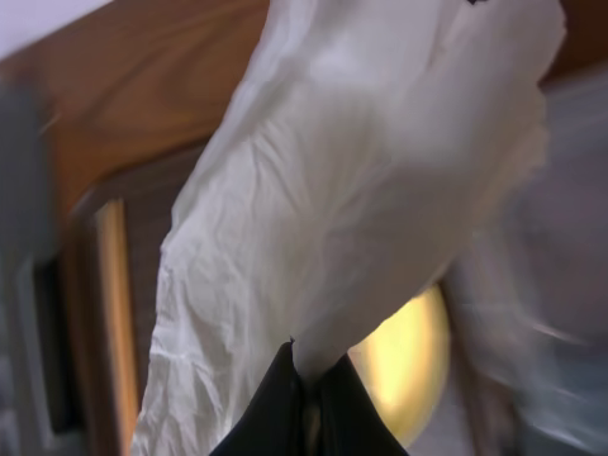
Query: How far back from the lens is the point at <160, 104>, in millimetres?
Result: 340 millimetres.
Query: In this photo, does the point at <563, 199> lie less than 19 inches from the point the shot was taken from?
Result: Yes.
